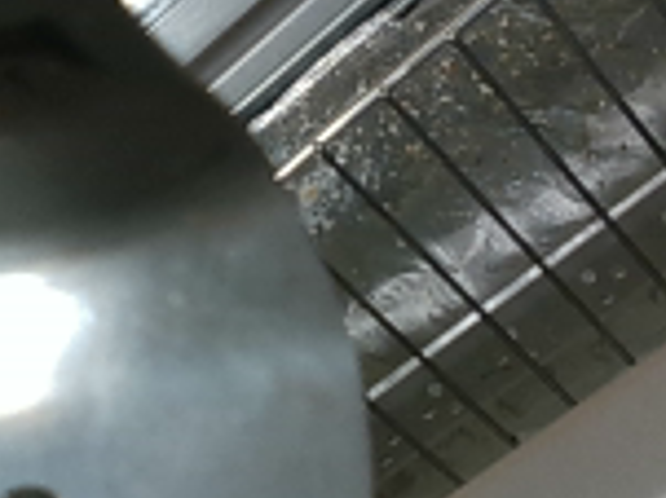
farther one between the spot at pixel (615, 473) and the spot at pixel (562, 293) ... The spot at pixel (562, 293).
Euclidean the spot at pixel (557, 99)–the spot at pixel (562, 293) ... 60 mm.
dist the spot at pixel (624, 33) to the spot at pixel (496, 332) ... 89 mm.
